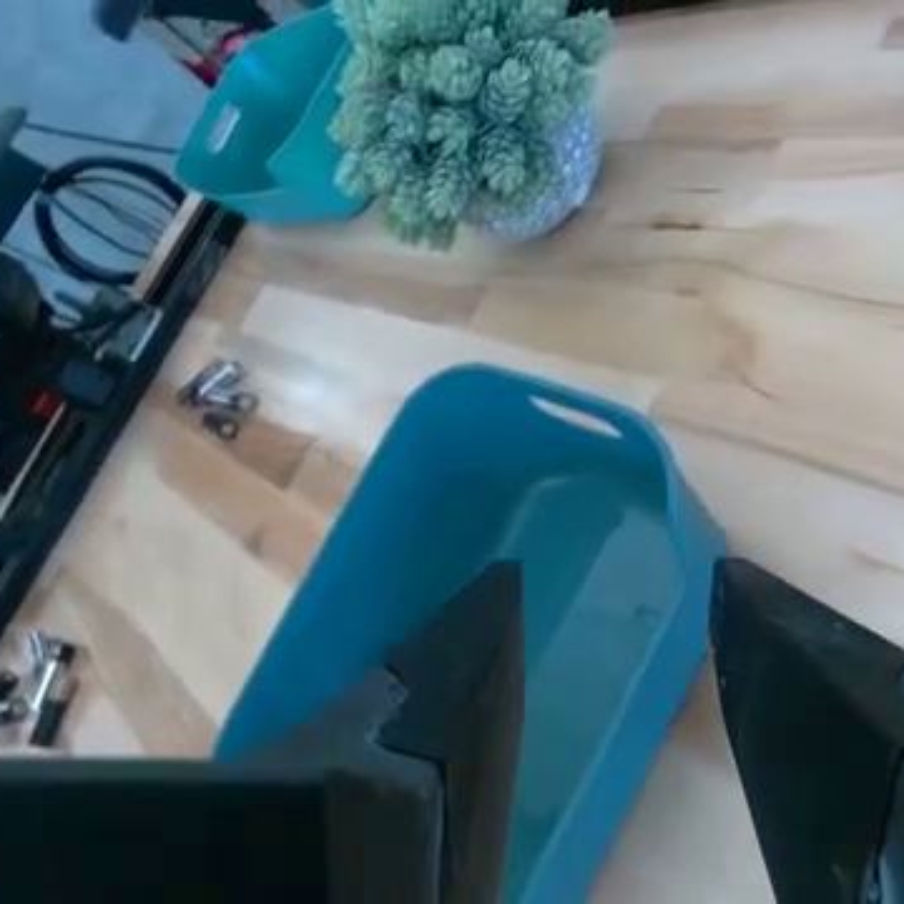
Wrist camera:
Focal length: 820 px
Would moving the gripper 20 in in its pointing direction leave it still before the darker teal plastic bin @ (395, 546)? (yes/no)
No
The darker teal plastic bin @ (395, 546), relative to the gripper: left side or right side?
left
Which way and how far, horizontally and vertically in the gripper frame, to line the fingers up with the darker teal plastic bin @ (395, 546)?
2.8 in to the left, 4.0 in down
